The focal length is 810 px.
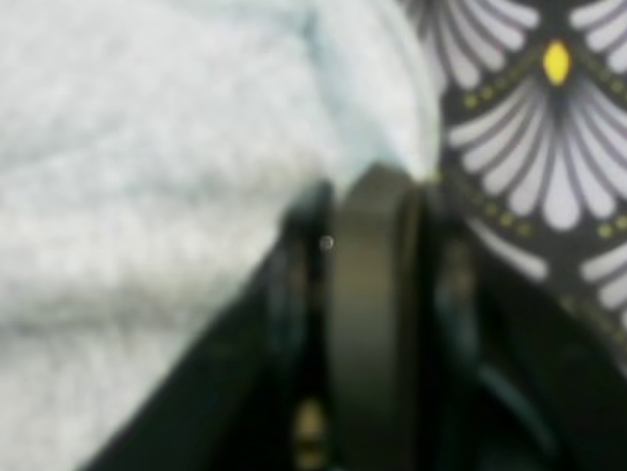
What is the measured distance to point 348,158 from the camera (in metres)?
0.111

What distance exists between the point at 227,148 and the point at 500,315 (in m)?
0.047

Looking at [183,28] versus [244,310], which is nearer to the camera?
[244,310]

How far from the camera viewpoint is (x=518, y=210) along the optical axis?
0.113m

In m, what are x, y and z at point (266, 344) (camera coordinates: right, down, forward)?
(-0.005, 0.012, 0.085)

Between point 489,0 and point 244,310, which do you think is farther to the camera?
point 489,0

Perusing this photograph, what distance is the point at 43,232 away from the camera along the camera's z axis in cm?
11.5

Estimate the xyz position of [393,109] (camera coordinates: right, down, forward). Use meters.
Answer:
(0.011, -0.017, 0.113)

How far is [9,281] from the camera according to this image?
0.113m

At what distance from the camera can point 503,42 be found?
0.120 meters

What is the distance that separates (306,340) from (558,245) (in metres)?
0.042

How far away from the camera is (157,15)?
123 mm

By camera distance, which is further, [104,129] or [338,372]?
[104,129]

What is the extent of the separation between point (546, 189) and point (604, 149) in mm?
10

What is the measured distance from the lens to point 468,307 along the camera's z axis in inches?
3.46

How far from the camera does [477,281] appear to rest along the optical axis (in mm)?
92

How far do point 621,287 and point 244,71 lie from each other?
0.061m

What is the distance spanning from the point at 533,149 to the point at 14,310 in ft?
0.246

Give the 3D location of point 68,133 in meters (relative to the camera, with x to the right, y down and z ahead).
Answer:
(-0.034, -0.014, 0.119)

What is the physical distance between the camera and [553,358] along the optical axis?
0.261 feet

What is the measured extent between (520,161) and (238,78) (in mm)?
41
